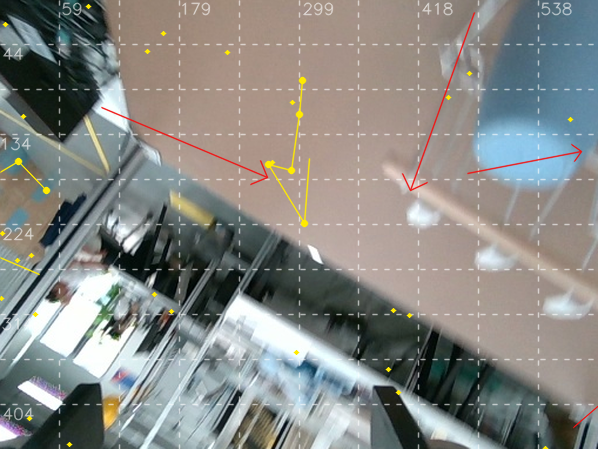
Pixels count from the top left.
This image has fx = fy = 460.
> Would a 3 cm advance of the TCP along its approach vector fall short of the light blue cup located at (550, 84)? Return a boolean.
True
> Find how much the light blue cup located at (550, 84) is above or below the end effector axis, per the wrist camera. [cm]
Up by 13.4 cm.
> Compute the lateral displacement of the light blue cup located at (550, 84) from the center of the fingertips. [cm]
Right by 15.3 cm.
